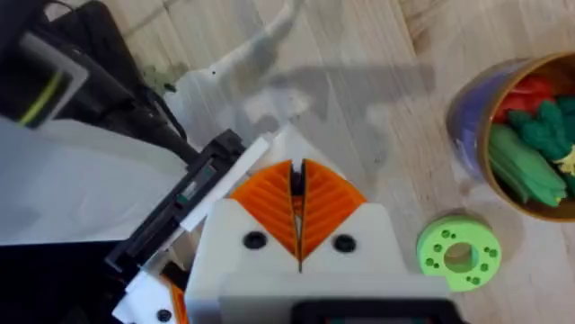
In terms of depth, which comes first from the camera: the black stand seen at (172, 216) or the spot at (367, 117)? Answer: The black stand seen at (172, 216)
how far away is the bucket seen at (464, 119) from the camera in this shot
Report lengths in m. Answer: 0.301 m
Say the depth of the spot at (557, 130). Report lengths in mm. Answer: 262 mm
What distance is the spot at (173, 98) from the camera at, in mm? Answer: 372 mm
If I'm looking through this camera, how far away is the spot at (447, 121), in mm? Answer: 354 mm
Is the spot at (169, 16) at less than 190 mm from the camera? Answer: No
